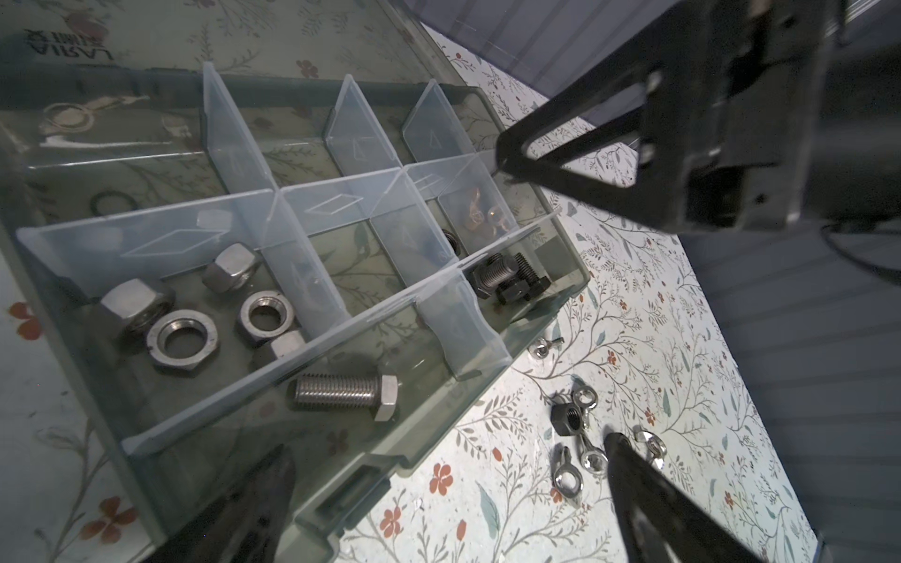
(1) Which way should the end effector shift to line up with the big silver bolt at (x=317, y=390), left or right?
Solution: left
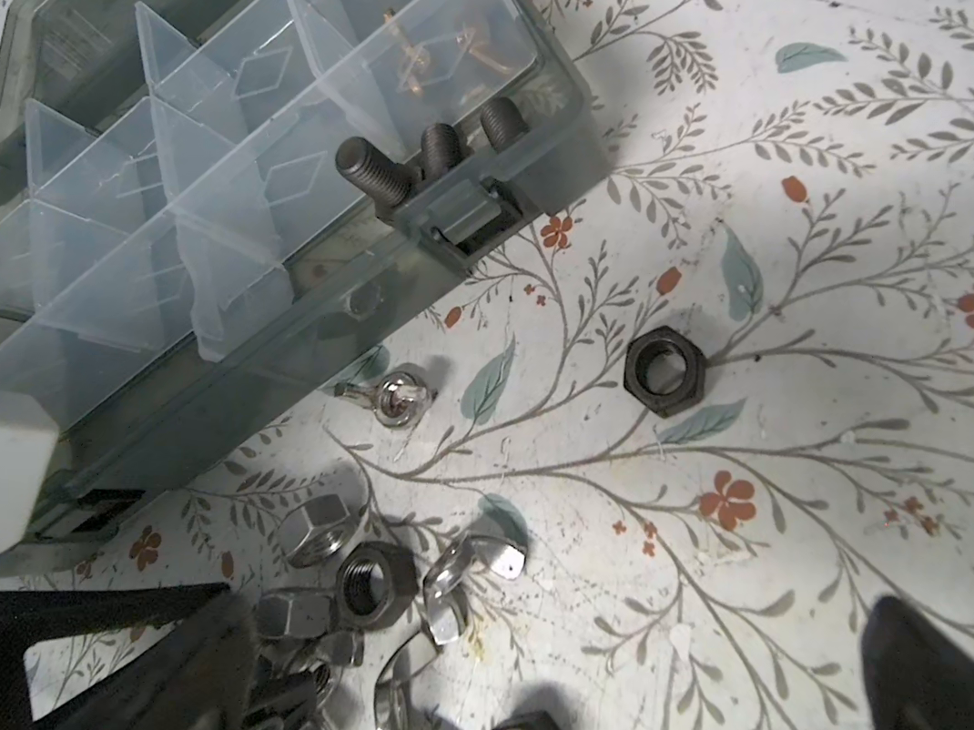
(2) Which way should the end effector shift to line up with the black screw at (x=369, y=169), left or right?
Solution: left
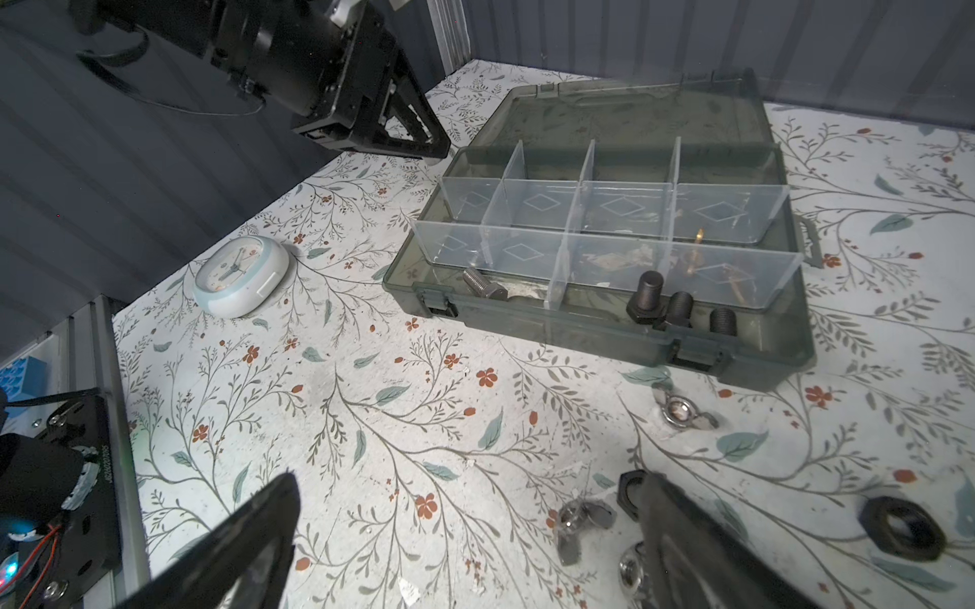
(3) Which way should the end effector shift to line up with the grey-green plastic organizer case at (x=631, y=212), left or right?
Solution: right
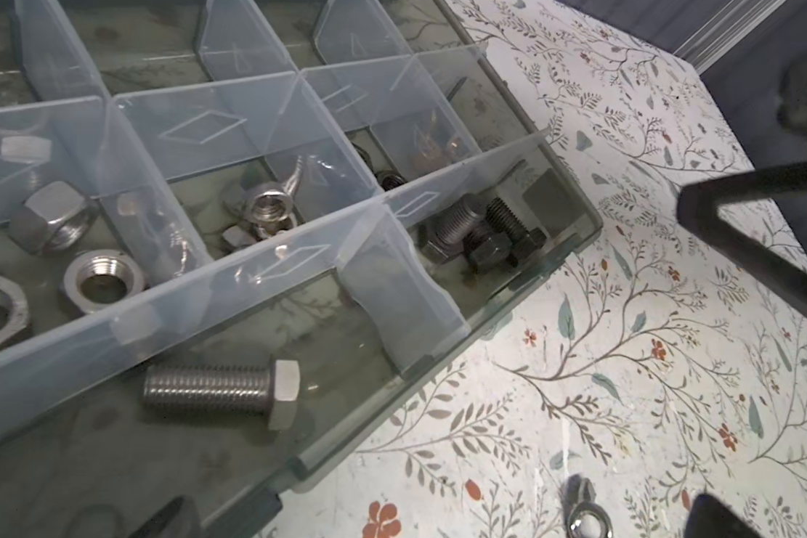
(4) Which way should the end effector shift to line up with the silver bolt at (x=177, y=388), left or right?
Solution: left
